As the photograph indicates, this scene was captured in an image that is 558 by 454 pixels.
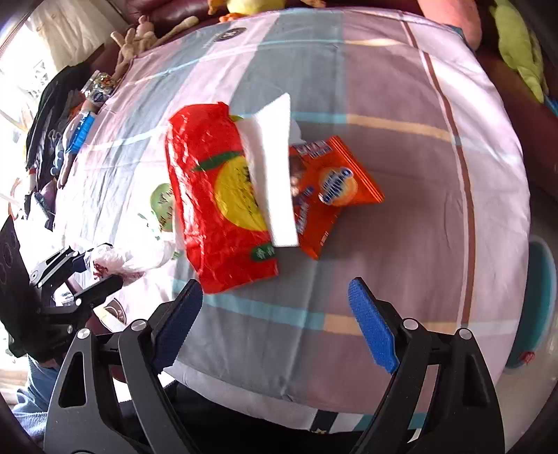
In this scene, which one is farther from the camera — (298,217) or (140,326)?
(298,217)

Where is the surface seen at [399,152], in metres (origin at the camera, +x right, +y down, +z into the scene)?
(0.128, -0.076, 0.186)

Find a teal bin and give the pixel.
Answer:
(538,307)

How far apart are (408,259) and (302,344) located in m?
0.118

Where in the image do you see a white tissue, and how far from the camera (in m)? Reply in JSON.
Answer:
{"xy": [274, 174], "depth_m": 0.172}

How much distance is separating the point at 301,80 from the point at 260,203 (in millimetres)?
191

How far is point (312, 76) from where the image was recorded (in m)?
0.242

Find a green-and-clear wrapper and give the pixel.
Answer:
(161, 202)

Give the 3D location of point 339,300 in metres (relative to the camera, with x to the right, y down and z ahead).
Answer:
(0.054, 0.063, 0.167)

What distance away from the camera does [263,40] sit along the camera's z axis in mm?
303

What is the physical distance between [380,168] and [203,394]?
29.8cm

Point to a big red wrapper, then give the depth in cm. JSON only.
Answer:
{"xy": [216, 195], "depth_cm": 17.7}

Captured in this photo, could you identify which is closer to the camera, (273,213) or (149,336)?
(149,336)

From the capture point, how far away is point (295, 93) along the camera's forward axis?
0.238 m

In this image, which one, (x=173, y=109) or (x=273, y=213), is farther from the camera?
(x=173, y=109)

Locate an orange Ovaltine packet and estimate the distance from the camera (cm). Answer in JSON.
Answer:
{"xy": [334, 188], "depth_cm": 16.0}

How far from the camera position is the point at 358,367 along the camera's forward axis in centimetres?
14.5

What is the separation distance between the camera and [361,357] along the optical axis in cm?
14.8

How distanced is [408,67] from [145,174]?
42.7cm

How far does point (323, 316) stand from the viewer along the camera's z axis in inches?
6.58

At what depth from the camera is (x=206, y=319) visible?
0.190m

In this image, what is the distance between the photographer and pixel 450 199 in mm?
159
